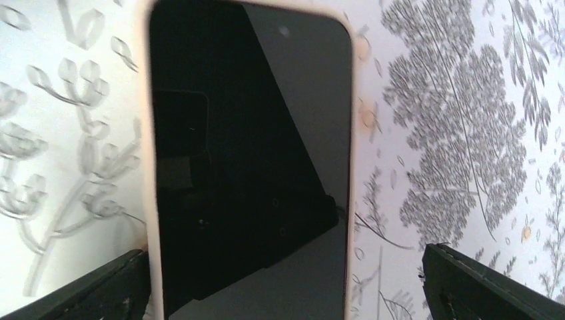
To swap the case lip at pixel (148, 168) and the phone, which way should someone at the camera slide the phone, left or right?
(A) right
(B) left
=> B
Would the phone have to shift right in the image to move horizontally toward the case lip?
(A) yes
(B) no
=> B
